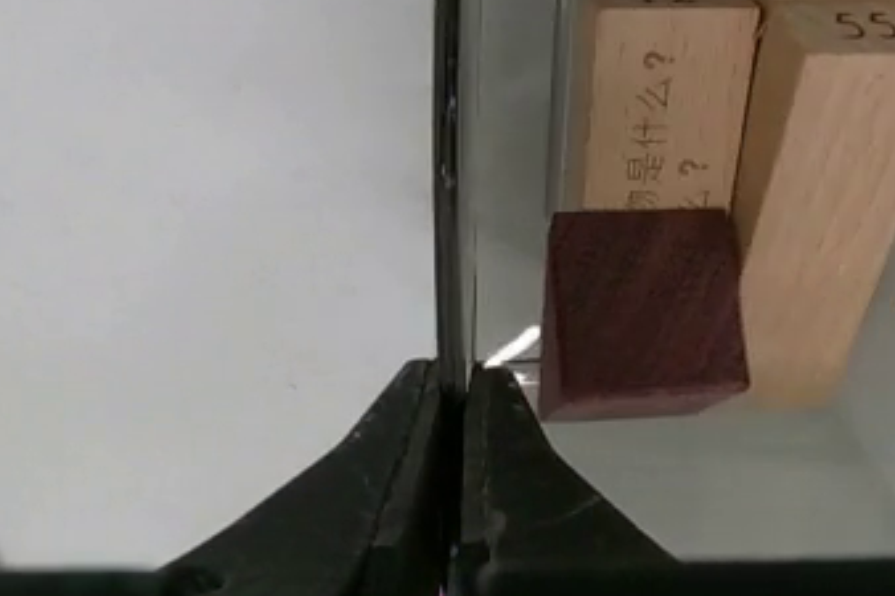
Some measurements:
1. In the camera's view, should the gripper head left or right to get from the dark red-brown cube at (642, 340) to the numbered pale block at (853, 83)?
right
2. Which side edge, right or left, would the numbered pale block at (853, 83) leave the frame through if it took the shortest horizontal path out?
right
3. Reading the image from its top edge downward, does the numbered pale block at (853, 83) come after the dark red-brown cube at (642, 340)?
no
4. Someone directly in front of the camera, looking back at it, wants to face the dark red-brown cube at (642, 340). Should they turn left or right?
left
